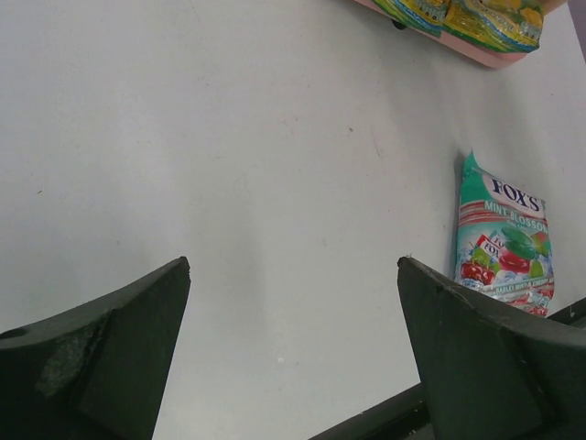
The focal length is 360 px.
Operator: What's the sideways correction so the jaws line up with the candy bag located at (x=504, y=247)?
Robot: Something like 0.215 m to the right.
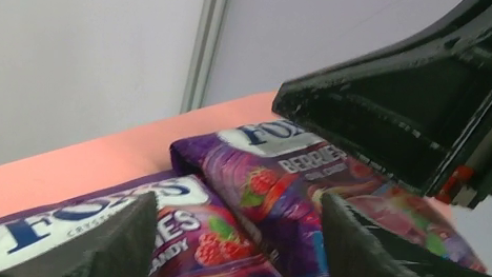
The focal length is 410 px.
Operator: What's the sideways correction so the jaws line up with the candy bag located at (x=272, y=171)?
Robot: Something like 0.017 m to the right.
